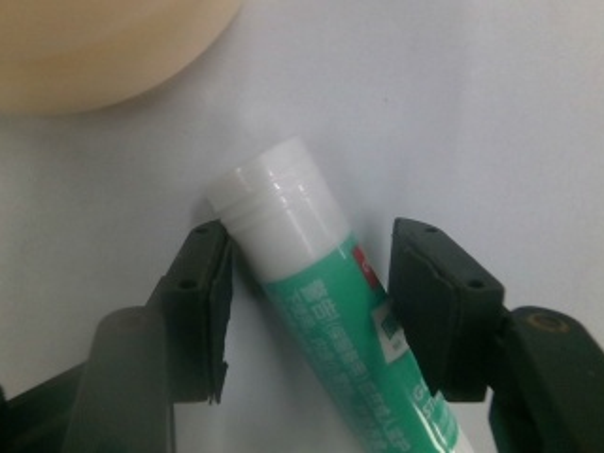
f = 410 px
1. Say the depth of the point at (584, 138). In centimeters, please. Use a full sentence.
The camera is separated from the point at (584, 138) by 12.8 centimeters.
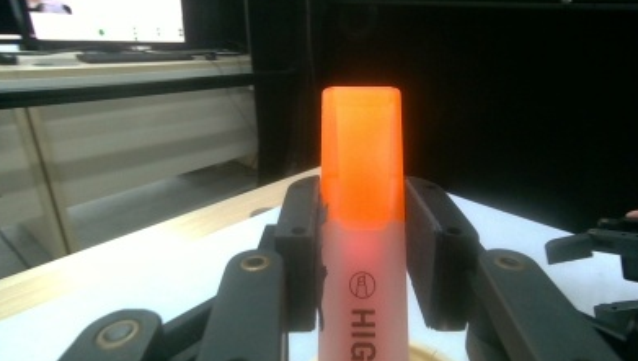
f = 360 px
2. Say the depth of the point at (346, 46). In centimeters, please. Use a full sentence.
The camera is separated from the point at (346, 46) by 133.3 centimeters.
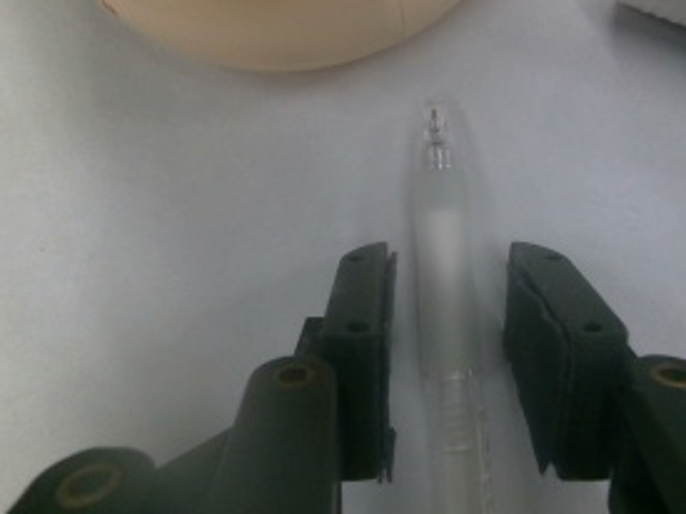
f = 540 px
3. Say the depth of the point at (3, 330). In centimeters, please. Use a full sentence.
The camera is separated from the point at (3, 330) by 12.3 centimeters.
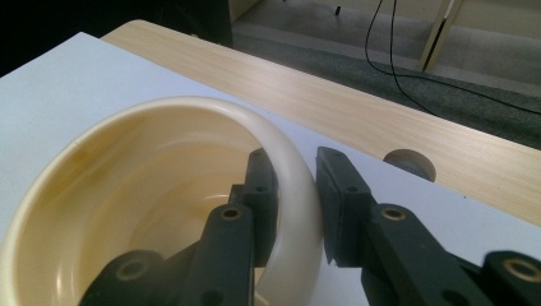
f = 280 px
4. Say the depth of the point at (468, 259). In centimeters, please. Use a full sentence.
The camera is separated from the point at (468, 259) by 19.8 centimeters.
